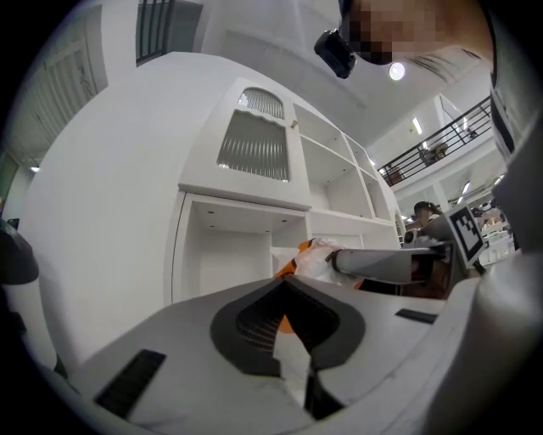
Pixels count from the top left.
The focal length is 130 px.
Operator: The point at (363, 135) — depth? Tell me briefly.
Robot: It's 182.3 centimeters away.
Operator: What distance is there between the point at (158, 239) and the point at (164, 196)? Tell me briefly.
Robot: Looks like 14.3 centimeters.
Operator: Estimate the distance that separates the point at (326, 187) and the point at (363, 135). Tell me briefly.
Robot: 212.0 centimeters
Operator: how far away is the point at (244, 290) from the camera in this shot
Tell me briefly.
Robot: Close to 8.3 centimeters.
